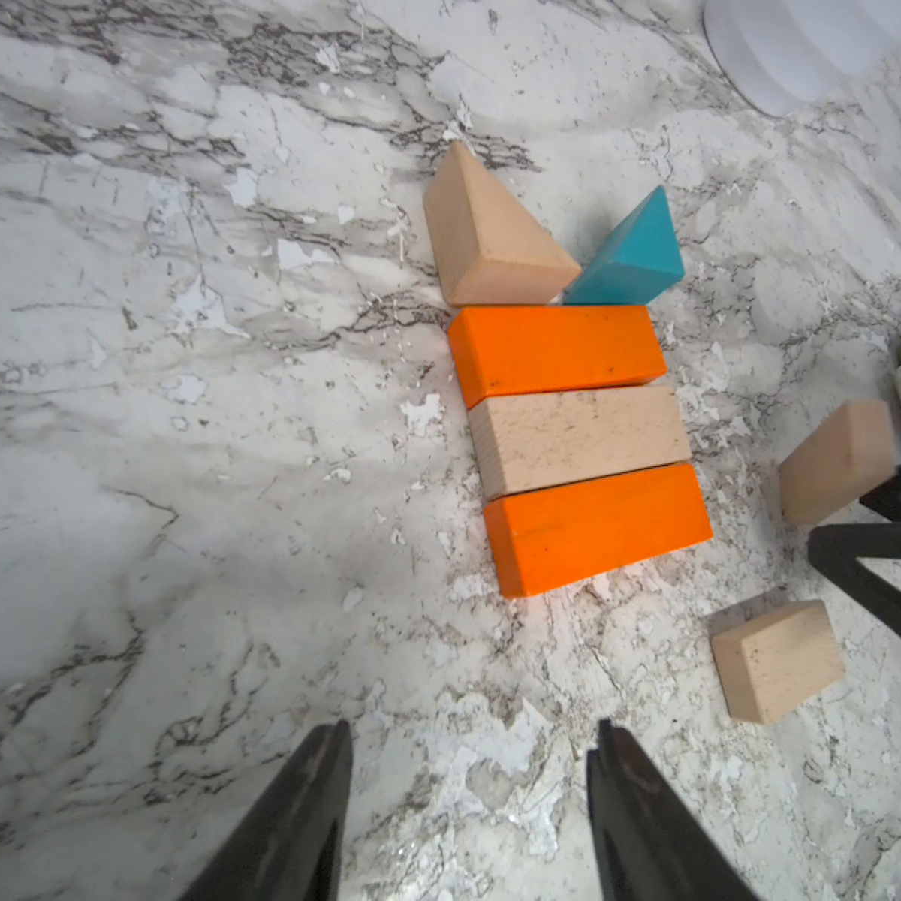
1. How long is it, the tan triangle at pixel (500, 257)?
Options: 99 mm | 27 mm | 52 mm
52 mm
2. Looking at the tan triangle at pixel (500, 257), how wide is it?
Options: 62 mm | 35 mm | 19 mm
35 mm
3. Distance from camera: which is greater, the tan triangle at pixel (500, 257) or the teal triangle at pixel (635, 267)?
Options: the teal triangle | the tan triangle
the teal triangle
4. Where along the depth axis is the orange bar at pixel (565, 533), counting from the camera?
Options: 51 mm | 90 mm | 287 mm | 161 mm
161 mm
